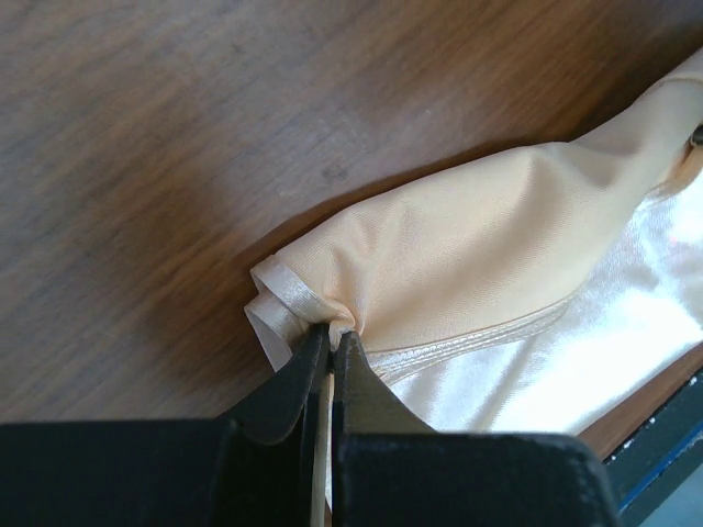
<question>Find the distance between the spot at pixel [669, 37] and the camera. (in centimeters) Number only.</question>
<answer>17.2</answer>
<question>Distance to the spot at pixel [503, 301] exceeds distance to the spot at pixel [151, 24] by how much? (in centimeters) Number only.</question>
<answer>7.7</answer>
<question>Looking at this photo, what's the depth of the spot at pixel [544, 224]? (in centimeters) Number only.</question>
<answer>17.0</answer>
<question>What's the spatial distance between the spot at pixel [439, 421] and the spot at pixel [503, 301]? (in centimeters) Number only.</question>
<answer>6.3</answer>
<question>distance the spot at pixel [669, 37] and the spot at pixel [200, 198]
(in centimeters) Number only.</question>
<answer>19.3</answer>
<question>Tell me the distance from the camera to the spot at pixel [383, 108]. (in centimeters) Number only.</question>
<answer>13.2</answer>
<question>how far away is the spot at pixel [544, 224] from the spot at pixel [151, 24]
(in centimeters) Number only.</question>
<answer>14.8</answer>
